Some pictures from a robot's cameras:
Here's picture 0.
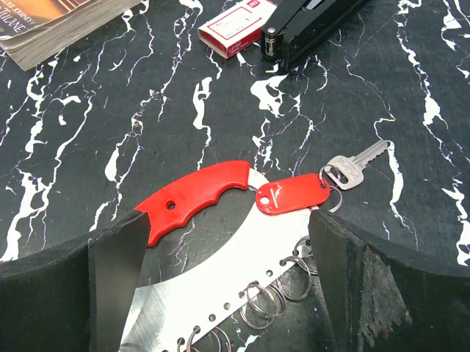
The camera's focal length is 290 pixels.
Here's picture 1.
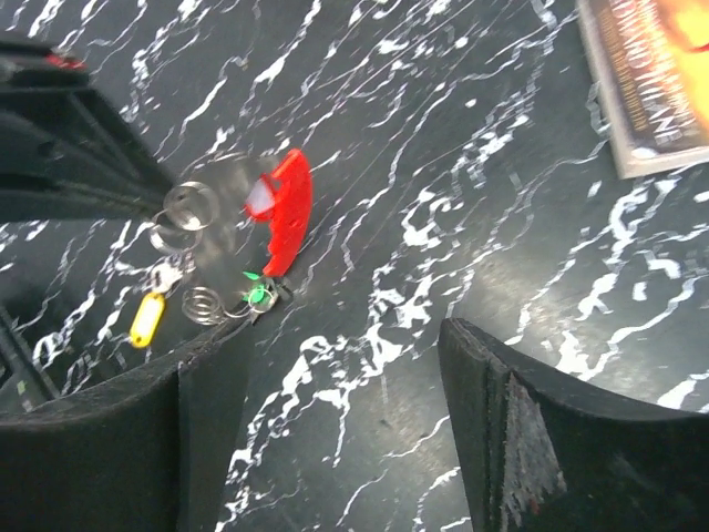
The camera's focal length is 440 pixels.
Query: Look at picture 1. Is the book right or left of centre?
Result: Right.
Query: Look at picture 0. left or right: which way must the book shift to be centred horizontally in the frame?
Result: Right.
